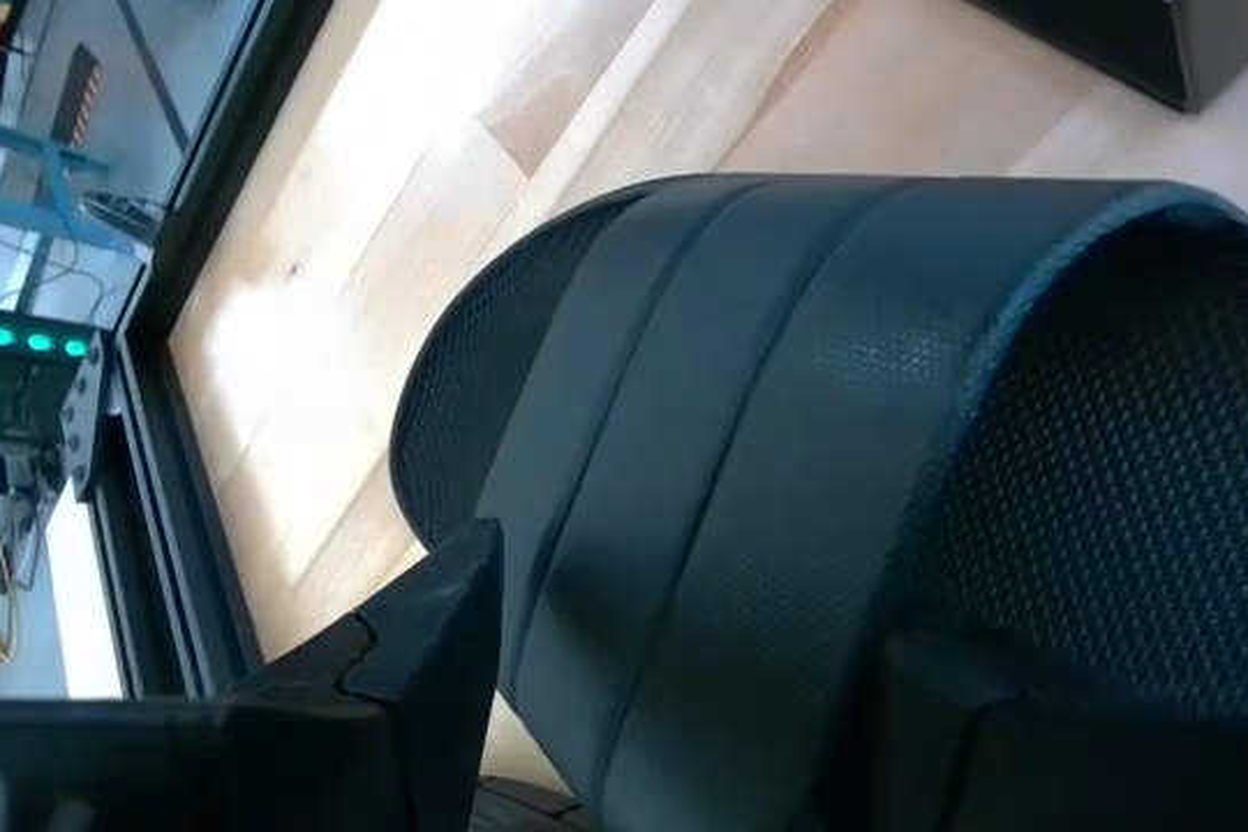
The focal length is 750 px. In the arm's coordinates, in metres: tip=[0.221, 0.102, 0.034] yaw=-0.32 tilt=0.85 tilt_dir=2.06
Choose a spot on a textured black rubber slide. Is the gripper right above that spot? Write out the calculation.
Textured black rubber slide: at (837, 440)
Spot straight below the gripper: (610, 553)
Error right in the picture ≈ 0.038 m
Error up in the picture ≈ 0.010 m
Picture right, in the arm's axes = (cos(yaw), sin(yaw)) = (cos(-0.32), sin(-0.32)) = (0.949, -0.315)
Picture up, in the arm's axes = (-sin(yaw), cos(yaw)) = (0.315, 0.949)
Move = error right · picture right + error up · picture up = 0.038 · (0.949, -0.315) + 0.010 · (0.315, 0.949) = (0.039, -0.002) m
Goal = tip + move = (0.221, 0.102) + (0.039, -0.002) = (0.260, 0.100) m
Length of the move = √(0.039² + (-0.002)²) = 0.039 m
Lined up (within 0.02 m)? 0.039 ≥ 0.02, so no
